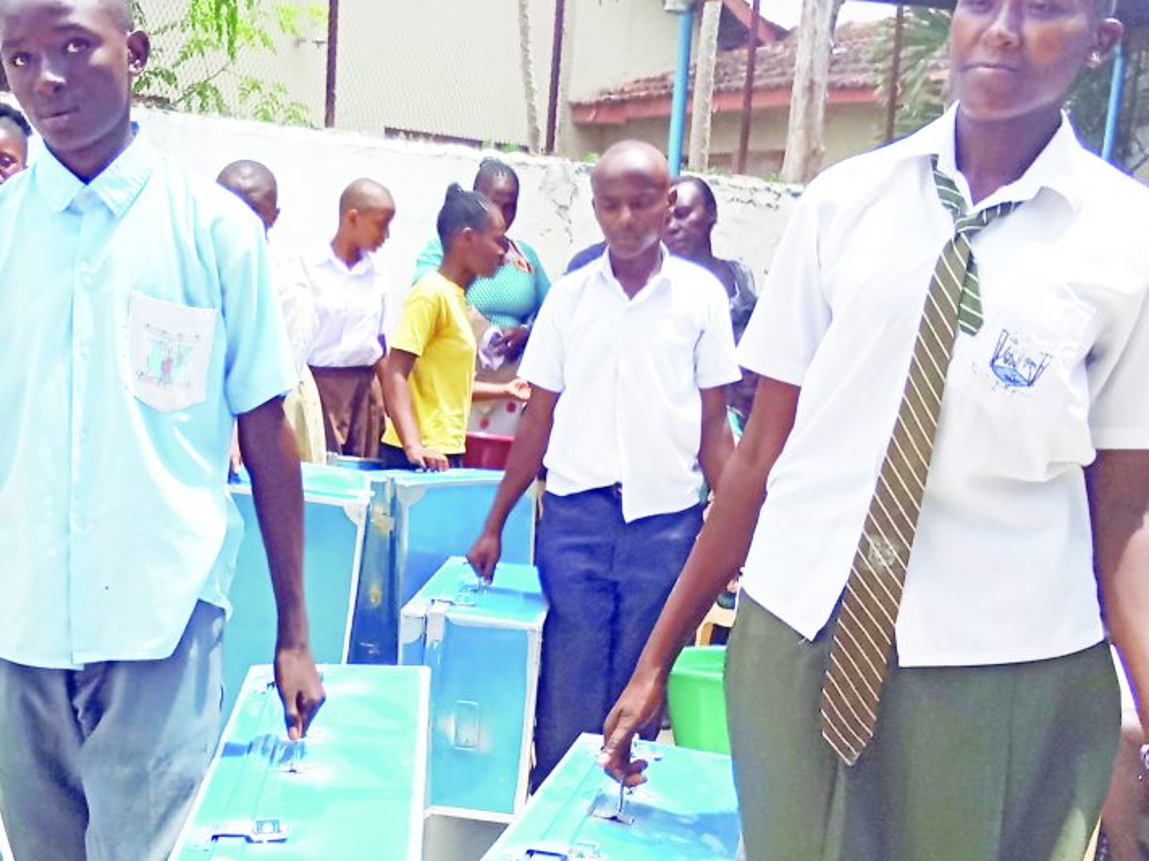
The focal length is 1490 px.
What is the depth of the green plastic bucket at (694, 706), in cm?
370.1
